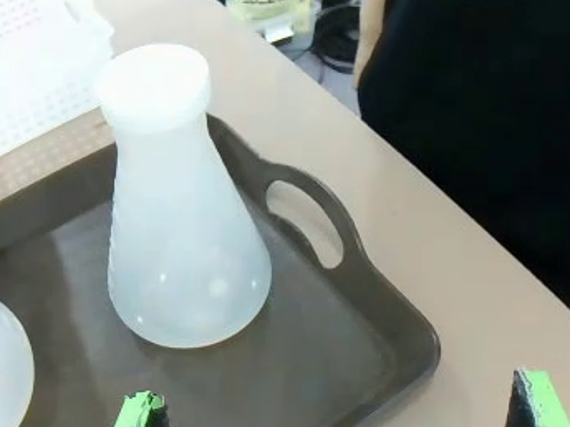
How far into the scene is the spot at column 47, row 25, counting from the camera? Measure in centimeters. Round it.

It's 62 cm away.

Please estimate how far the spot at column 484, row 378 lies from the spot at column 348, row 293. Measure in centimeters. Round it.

Close to 10 cm.

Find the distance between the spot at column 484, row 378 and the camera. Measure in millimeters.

The depth is 350 mm.

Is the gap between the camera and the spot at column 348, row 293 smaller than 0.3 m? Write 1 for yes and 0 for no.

0

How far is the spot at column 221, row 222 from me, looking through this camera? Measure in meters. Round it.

Depth: 0.32 m.

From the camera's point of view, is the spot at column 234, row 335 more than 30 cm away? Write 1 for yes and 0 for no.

1

